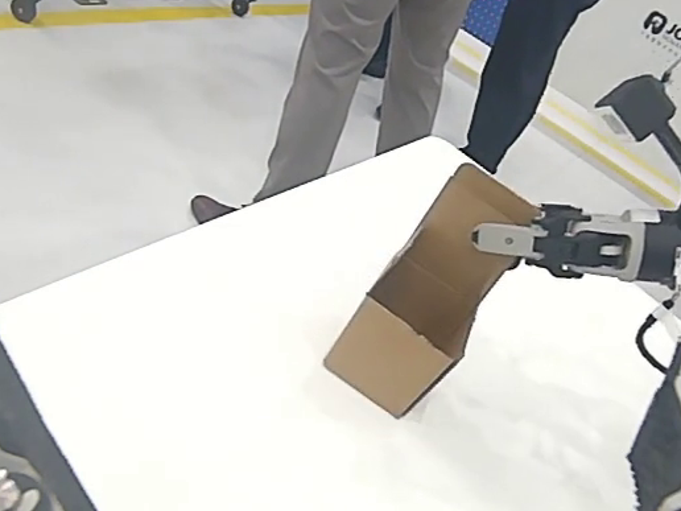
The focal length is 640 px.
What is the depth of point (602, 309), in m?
0.80
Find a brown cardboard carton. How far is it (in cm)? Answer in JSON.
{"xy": [417, 316], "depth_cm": 51.9}
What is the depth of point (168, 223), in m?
1.52
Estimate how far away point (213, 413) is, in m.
0.45
